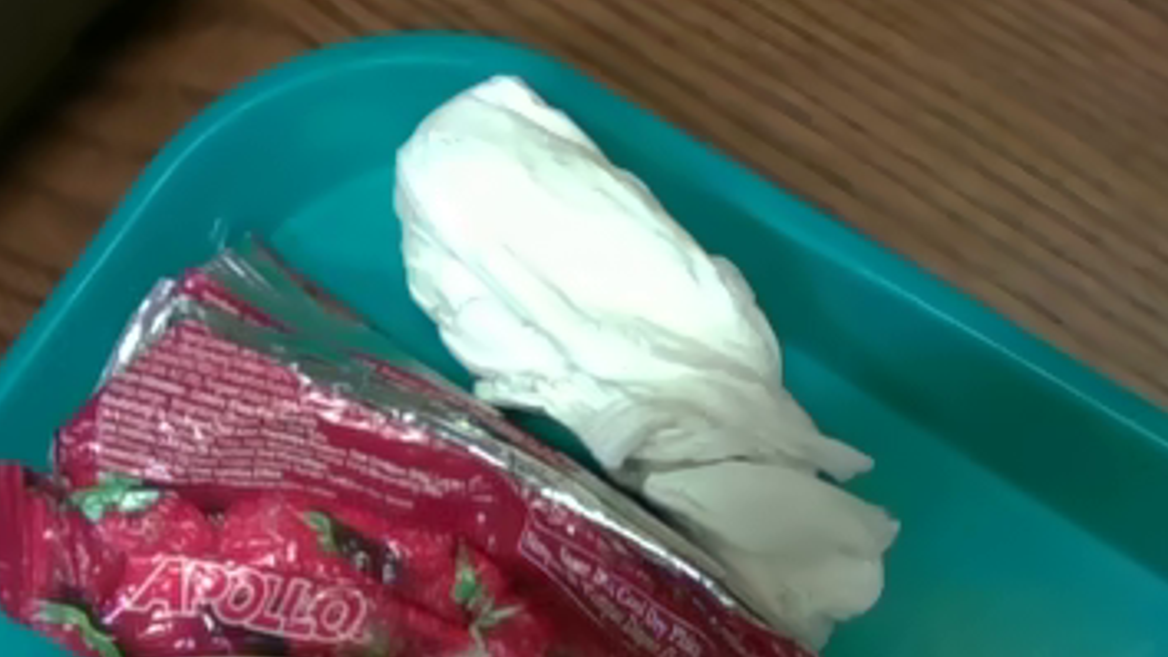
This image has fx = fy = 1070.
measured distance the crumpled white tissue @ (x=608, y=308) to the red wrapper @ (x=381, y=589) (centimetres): 4.9
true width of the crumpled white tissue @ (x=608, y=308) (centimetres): 3.1
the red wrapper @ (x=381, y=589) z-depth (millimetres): 145
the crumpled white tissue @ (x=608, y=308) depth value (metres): 0.141
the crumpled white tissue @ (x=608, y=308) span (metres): 0.086
